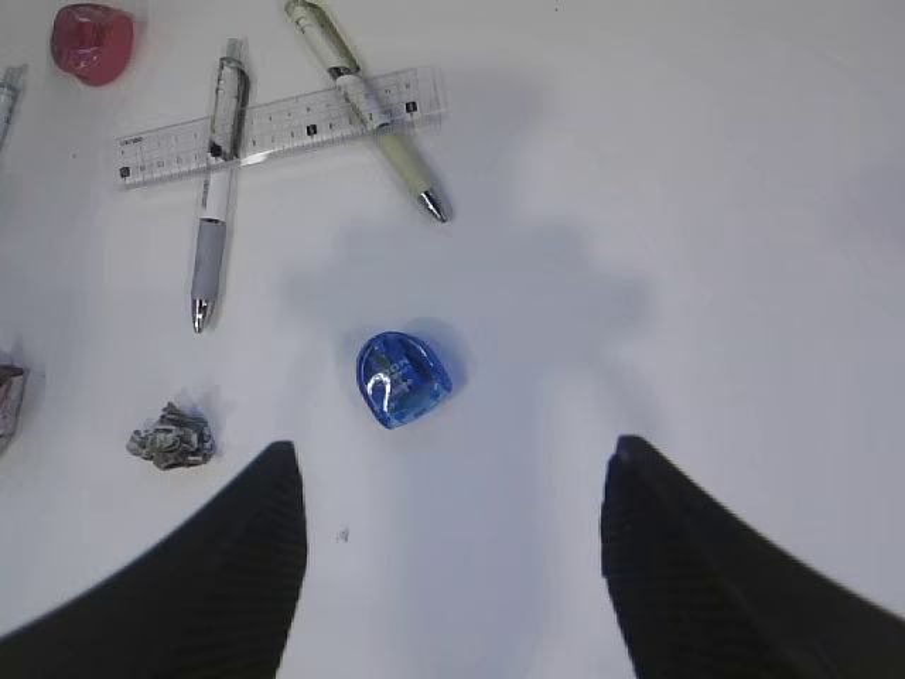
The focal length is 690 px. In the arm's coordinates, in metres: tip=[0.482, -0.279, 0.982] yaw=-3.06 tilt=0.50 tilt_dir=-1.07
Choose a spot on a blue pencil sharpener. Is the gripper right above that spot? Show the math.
Blue pencil sharpener: at (403, 381)
Where the gripper would land: (531, 379)
Offset right in the image ~ -0.054 m
Offset up in the image ~ -0.001 m
Image right, in the arm's axes = (cos(yaw), sin(yaw)) = (cos(-3.06), sin(-3.06)) = (-0.997, -0.082)
Image up, in the arm's axes = (-sin(yaw), cos(yaw)) = (0.082, -0.997)
Move = offset right * image right + offset up * image up = -0.054 * (-0.997, -0.082) + (-0.001) * (0.082, -0.997) = (0.054, 0.005) m
Goal = tip + move = (0.482, -0.279) + (0.054, 0.005) = (0.536, -0.274) m
Distance to move = sqrt(0.054**2 + 0.005**2) = 0.054 m
Lined up (within 0.02 m)? 0.054 >= 0.02, so no
